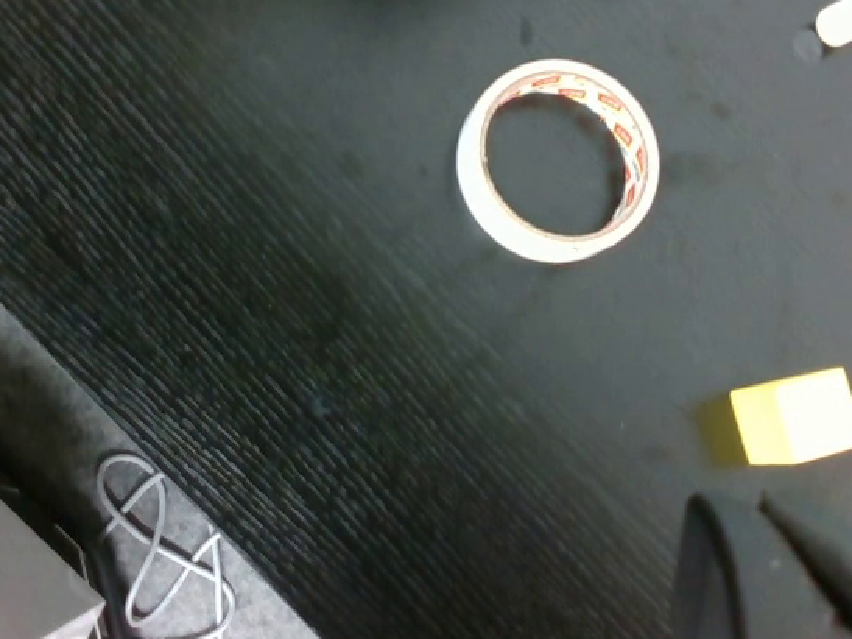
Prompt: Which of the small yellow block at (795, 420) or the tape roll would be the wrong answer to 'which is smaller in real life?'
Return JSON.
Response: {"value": "the tape roll"}

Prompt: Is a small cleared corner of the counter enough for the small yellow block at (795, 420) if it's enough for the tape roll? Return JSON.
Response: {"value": "yes"}

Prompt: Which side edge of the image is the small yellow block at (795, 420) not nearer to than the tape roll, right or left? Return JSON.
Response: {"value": "left"}

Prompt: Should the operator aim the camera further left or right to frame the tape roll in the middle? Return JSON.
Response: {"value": "right"}

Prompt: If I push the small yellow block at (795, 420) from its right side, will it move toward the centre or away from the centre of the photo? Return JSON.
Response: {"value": "toward the centre"}

